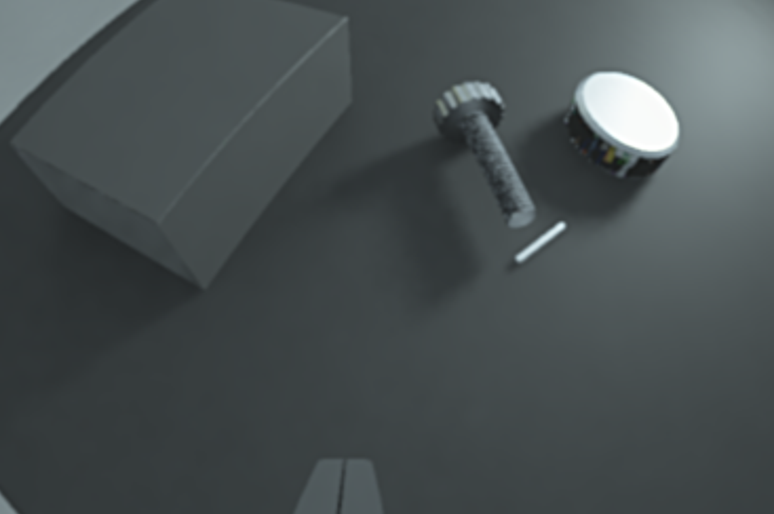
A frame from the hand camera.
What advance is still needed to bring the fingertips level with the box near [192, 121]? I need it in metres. 0.160 m
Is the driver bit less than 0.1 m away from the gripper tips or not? No
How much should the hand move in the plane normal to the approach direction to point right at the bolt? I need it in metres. Right by 0.069 m and up by 0.106 m
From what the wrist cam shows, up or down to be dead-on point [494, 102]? Up
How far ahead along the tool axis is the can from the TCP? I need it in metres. 0.229 m
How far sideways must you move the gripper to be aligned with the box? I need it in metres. Left by 0.093 m
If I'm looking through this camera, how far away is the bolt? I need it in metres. 0.301 m
